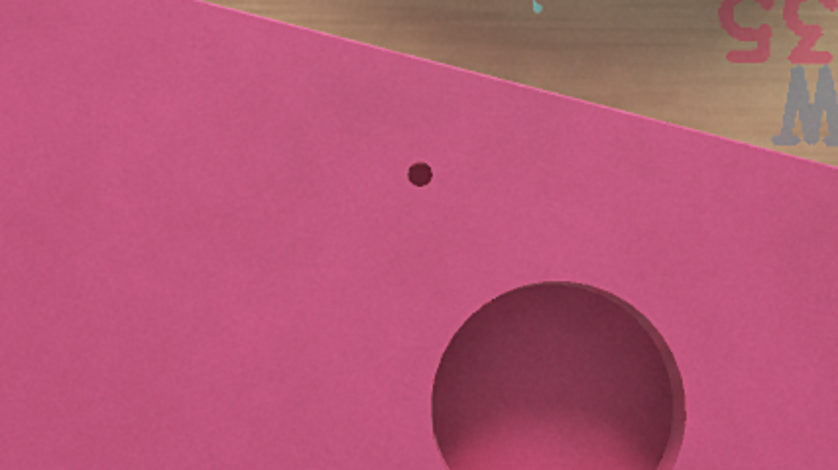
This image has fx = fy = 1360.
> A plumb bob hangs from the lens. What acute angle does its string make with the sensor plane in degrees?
About 85 degrees
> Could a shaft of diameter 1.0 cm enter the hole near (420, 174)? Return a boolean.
False
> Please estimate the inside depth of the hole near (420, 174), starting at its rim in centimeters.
About 0.4 cm
